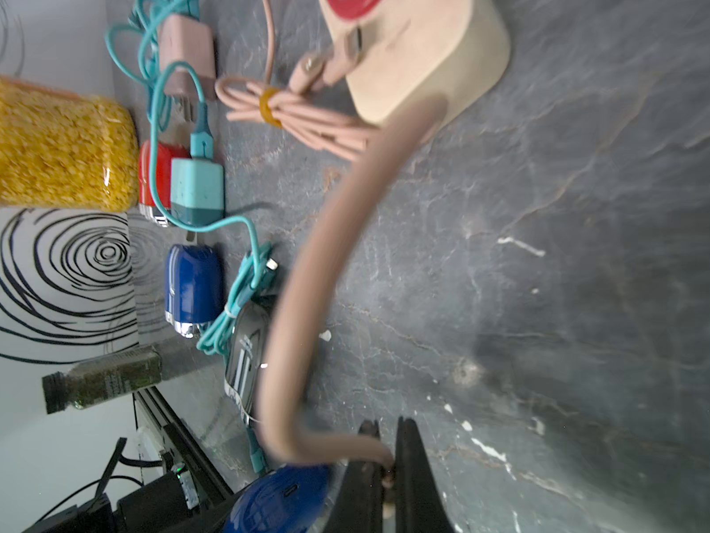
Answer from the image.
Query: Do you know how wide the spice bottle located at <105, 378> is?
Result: 1.9 inches
